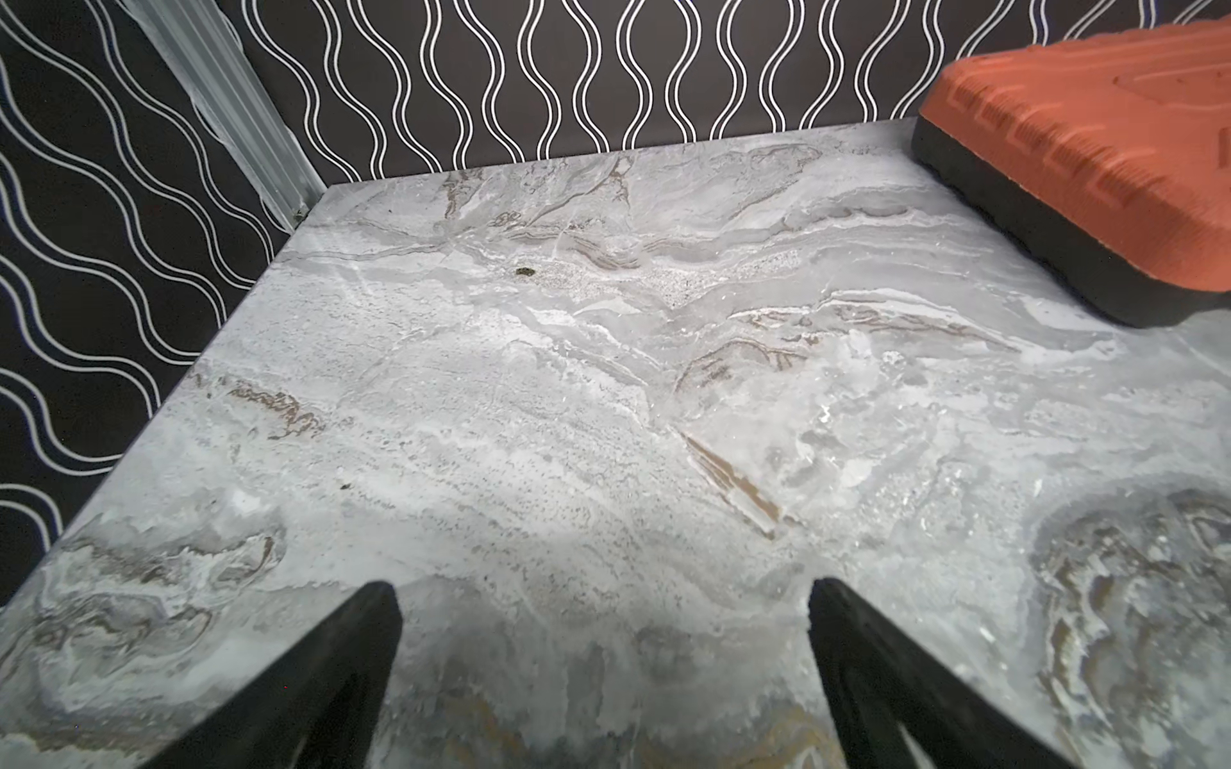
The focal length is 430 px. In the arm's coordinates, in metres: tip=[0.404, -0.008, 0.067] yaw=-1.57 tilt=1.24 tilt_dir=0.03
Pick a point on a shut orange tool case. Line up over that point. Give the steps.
Shut orange tool case: at (1099, 154)
Going straight down, the gripper lands at: (625, 667)
Gap right in the image ≈ 0.227 m
Gap up in the image ≈ 0.169 m
Image right, in the arm's axes = (cos(yaw), sin(yaw)) = (cos(-1.57), sin(-1.57)) = (0.001, -1.000)
Image up, in the arm's axes = (-sin(yaw), cos(yaw)) = (1.000, 0.001)
Move = gap right * image right + gap up * image up = 0.227 * (0.001, -1.000) + 0.169 * (1.000, 0.001) = (0.169, -0.227) m
New position = tip + move = (0.404, -0.008) + (0.169, -0.227) = (0.573, -0.235) m
Distance to move = sqrt(0.169^2 + (-0.227)^2) = 0.283 m
Lined up to begin with (within 0.02 m)? 0.283 >= 0.02, so no
